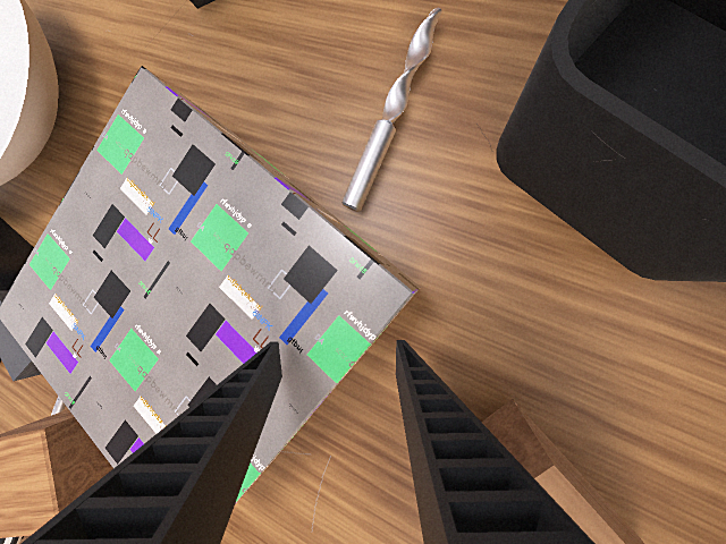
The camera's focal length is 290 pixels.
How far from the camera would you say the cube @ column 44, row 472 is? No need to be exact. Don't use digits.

fifteen centimetres

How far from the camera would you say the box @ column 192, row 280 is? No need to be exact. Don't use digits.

thirteen centimetres

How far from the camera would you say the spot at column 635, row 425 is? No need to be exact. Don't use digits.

fourteen centimetres

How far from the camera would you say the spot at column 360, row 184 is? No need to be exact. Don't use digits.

sixteen centimetres

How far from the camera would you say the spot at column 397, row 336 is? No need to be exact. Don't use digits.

seventeen centimetres

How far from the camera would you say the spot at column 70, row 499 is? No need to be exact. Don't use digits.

sixteen centimetres

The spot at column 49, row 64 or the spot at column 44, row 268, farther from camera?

the spot at column 49, row 64

